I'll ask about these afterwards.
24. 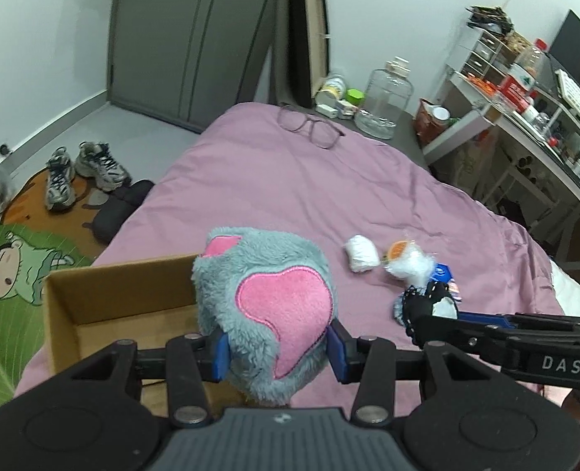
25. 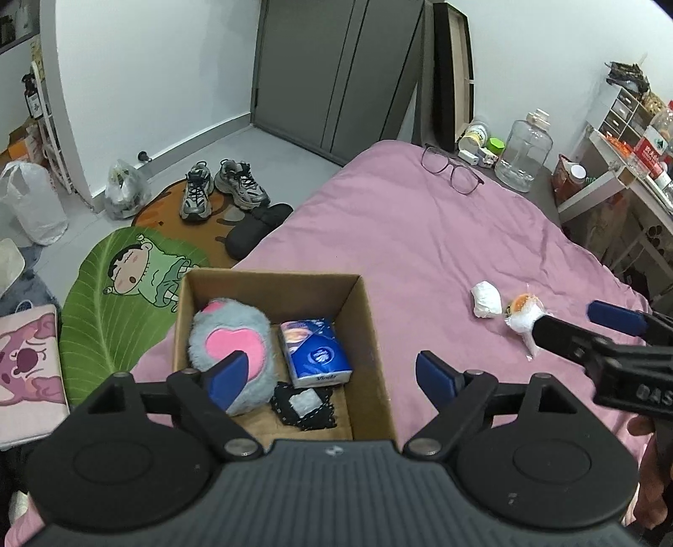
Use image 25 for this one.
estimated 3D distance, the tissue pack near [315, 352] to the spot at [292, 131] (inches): 55
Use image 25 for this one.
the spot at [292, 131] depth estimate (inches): 56
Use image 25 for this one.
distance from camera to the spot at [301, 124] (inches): 54
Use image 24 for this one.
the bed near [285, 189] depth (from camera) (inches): 19
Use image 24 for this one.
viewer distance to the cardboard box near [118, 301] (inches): 10
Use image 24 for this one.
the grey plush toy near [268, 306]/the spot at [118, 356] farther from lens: grey plush toy near [268, 306]
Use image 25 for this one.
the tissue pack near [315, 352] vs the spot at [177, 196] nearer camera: tissue pack near [315, 352]
